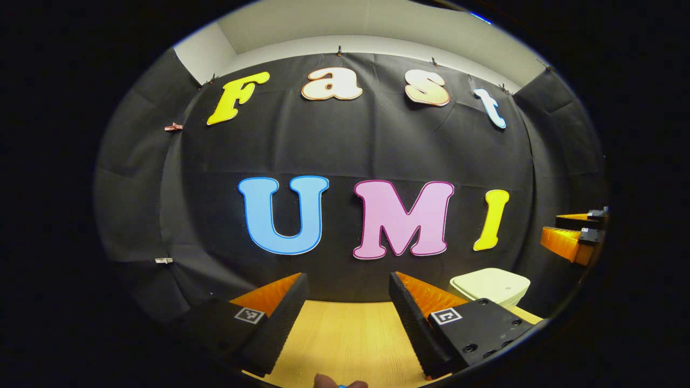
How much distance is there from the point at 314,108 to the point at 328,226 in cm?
46.3

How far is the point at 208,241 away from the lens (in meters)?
0.535

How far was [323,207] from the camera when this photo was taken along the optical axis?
53.7cm

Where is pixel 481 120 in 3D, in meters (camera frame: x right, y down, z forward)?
(0.584, -0.383, 0.504)

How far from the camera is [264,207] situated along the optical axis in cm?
51.9

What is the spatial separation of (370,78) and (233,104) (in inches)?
22.69

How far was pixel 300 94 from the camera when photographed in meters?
0.516

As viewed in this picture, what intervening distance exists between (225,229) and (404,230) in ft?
2.154

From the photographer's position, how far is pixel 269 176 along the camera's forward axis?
518 millimetres

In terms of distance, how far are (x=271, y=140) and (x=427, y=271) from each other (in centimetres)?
78.3

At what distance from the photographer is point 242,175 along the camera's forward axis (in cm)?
51.6

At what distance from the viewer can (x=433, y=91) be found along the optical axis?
0.521 metres

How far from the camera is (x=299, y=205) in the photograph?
1.714 feet

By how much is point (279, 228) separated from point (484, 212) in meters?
0.766

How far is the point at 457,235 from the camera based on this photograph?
524 millimetres

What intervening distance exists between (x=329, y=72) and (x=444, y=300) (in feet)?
2.587

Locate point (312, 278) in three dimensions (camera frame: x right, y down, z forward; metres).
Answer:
(-0.135, 0.355, 0.600)

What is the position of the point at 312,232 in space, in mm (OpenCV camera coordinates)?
(-112, 126, 540)
